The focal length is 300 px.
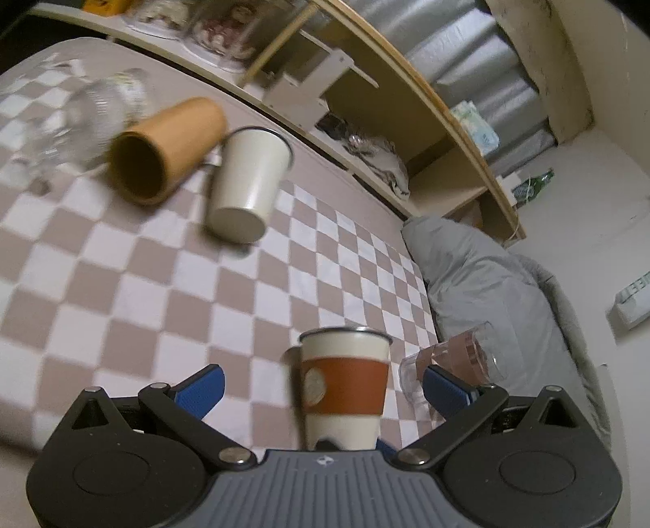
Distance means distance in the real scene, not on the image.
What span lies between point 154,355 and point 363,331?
15.8cm

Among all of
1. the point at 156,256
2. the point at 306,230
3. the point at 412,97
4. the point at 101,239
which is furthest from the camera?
the point at 412,97

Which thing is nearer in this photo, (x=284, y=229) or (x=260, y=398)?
(x=260, y=398)

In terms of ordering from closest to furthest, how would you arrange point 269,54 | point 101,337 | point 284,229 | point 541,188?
point 101,337 → point 284,229 → point 269,54 → point 541,188

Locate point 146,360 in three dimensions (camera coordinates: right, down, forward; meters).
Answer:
(-0.125, 0.045, 0.183)

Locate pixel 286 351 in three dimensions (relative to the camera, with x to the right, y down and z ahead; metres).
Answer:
(-0.035, 0.051, 0.278)

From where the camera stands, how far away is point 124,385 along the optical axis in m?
0.16

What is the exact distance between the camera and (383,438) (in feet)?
1.03

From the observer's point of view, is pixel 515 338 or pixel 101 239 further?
pixel 515 338

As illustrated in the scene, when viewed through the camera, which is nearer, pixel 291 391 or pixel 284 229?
pixel 291 391

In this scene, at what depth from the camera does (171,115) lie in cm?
20.8

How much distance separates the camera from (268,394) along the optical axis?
24.4cm

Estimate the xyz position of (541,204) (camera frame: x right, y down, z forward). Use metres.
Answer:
(0.877, -0.373, 0.956)

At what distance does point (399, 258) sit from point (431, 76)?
2.354 ft

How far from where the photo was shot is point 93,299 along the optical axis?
171 mm

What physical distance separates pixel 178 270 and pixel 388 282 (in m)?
0.33

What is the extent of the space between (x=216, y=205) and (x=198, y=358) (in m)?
0.13

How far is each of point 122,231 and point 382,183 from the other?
75.2cm

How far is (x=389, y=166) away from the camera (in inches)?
31.81

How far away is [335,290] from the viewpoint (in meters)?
0.37

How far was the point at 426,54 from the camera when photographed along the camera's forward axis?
688 mm

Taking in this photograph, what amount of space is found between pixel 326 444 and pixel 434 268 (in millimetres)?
632

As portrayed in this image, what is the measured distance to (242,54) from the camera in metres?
0.51
